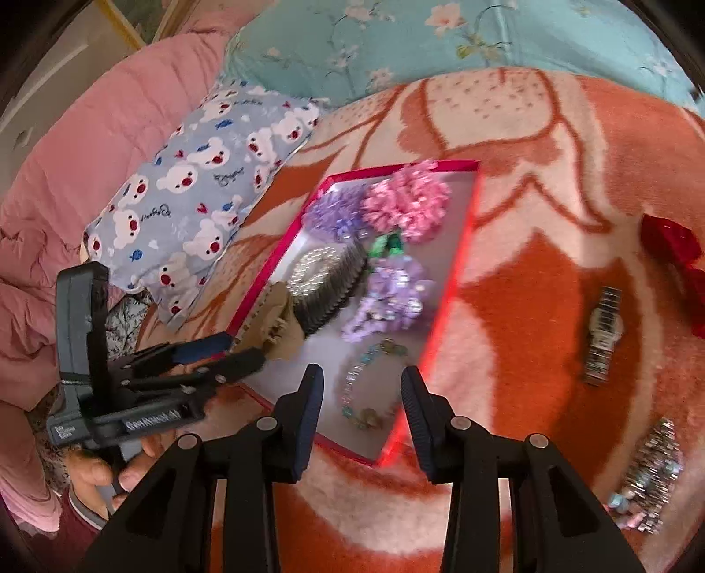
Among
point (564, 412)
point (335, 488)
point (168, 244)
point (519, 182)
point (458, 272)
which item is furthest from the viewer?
point (168, 244)

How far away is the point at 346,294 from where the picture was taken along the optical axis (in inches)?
9.00

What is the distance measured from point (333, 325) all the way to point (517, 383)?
0.524 ft

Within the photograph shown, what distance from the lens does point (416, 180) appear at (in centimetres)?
23.4

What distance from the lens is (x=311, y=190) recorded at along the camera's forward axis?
15.96 inches

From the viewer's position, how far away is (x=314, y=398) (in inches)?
3.97

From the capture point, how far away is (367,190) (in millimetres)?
264

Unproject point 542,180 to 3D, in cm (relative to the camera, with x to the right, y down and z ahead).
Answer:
(19.6, -13.1, 21.8)

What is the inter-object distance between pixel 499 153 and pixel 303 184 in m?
0.312

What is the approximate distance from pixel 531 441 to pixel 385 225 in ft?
0.709

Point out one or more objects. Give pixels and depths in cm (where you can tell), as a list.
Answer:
- sparkly hair clip (651,472)
- bear-print pillow (198,186): 36.9 cm
- red bow (674,259)
- metal watch (604,334)
- bracelet (365,388)

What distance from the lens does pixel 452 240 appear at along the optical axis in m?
0.226

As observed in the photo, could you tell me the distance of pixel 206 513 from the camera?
0.160 ft

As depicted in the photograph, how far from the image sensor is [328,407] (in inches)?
7.95

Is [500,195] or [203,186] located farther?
[203,186]

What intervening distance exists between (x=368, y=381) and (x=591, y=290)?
20.0 centimetres

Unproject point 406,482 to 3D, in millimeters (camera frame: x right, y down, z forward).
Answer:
(32, 116, 146)

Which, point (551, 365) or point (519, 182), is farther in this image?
point (519, 182)
